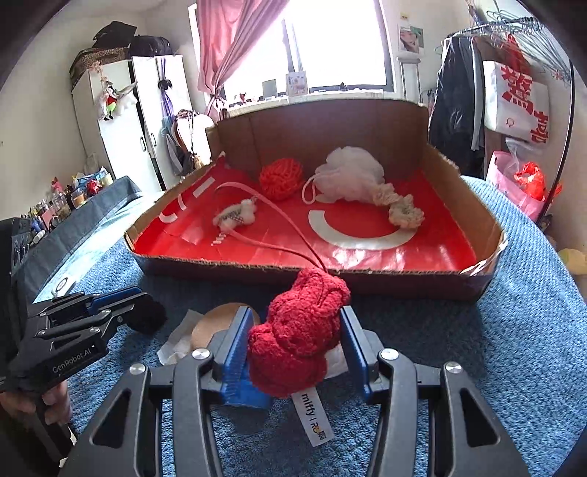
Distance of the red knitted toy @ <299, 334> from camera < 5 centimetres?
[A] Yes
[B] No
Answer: B
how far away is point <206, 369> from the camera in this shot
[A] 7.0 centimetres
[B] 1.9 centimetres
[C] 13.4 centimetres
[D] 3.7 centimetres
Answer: A
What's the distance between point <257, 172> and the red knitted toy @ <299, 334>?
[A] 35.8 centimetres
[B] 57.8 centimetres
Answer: A
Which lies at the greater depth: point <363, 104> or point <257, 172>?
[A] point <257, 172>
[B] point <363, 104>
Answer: A
